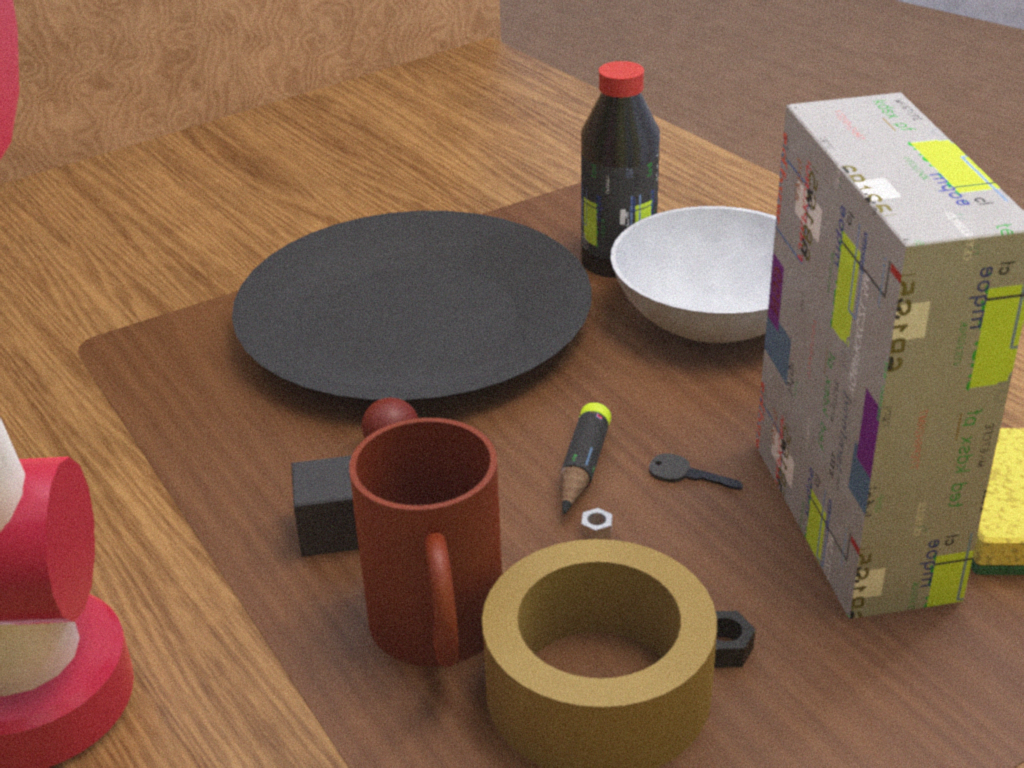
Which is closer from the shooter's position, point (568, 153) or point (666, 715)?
point (666, 715)

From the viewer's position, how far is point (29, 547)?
22.94 inches

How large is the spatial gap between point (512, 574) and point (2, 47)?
0.40m

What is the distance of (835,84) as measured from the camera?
3503 mm

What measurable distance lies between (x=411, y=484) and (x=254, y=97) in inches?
25.64

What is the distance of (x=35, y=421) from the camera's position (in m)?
0.87

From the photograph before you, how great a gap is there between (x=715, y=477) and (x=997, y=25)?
11.149 feet

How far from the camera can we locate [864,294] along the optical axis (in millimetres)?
630

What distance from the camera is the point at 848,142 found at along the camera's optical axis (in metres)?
0.66

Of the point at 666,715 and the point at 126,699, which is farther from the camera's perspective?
the point at 126,699

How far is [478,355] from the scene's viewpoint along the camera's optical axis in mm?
904

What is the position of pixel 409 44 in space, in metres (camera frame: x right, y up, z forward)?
(-0.098, 0.324, 1.322)

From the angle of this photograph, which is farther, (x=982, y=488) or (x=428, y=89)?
(x=428, y=89)

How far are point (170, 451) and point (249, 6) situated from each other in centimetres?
52.1

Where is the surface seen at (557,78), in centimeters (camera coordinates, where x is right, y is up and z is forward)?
(4.2, 28.4, 128.7)

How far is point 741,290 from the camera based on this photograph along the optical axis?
95.9cm

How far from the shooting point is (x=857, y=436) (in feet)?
2.17
